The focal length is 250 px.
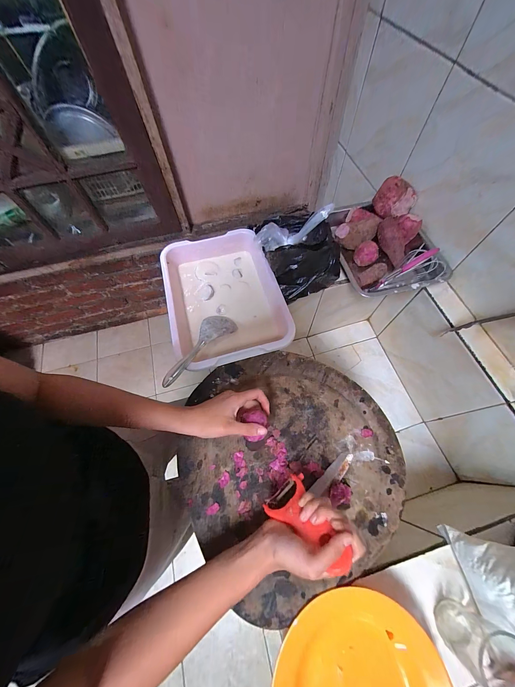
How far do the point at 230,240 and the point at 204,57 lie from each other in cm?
38.0

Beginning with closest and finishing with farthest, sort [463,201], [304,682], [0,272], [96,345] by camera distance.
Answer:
1. [304,682]
2. [463,201]
3. [0,272]
4. [96,345]

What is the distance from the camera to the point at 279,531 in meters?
0.297

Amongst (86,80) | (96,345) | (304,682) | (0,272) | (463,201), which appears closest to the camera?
(304,682)

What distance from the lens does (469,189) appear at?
506 millimetres

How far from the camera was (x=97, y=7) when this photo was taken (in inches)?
19.40

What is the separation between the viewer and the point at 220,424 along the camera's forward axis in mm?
338

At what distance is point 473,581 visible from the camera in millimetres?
346

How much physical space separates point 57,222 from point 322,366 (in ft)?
3.621

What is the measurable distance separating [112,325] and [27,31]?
151.9 centimetres

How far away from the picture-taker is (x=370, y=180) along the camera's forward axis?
77.3 cm

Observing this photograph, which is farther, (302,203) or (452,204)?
(302,203)

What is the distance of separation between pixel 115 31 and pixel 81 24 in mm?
95

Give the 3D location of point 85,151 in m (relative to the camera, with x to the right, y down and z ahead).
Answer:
(-0.540, -0.606, 0.768)

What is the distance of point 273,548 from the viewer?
10.97 inches

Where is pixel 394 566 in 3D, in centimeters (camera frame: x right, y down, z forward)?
(21.2, 34.2, 38.4)

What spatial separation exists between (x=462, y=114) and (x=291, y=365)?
2.021 ft

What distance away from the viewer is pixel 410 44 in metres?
0.531

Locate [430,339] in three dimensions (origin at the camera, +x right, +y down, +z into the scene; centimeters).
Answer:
(45.5, -1.3, 64.2)

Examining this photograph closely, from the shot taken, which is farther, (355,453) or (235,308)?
(235,308)

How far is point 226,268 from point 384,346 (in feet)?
1.913

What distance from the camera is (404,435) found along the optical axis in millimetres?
723
